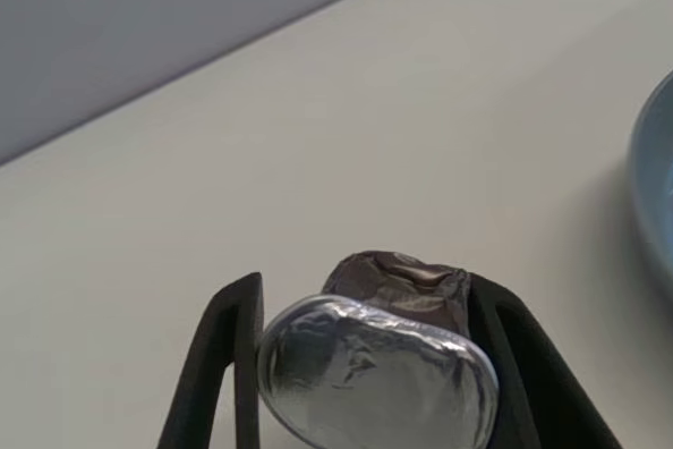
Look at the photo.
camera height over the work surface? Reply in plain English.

The lens's height over the work surface is 5.8 inches.

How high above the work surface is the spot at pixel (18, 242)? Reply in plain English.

The spot at pixel (18, 242) is 0.0 inches above the work surface.

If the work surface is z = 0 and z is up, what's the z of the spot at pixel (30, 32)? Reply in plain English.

The spot at pixel (30, 32) is 1.4 inches above the work surface.

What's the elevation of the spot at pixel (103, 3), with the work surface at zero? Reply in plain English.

Measured up from the work surface, the spot at pixel (103, 3) is at 1.3 inches.

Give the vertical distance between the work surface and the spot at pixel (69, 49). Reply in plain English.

The spot at pixel (69, 49) is 1.0 inches above the work surface.

